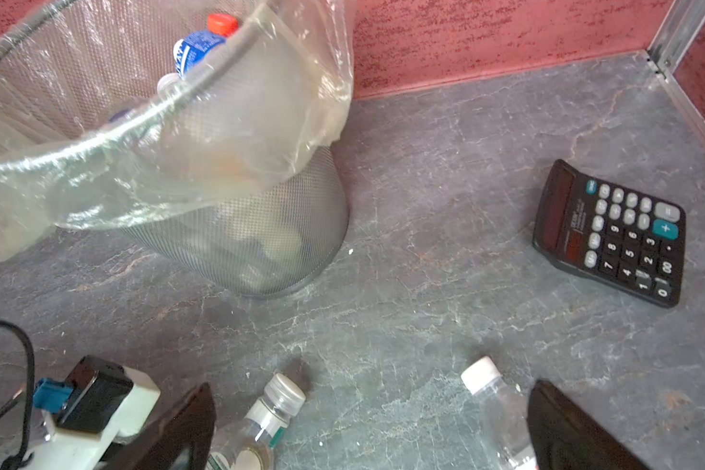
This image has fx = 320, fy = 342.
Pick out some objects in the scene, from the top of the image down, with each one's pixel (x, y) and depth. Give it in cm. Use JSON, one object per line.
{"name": "bottle with red cap", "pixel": [189, 51], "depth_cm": 29.3}
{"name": "black calculator", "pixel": [625, 239], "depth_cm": 34.3}
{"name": "metal mesh trash can", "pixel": [273, 242], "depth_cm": 33.1}

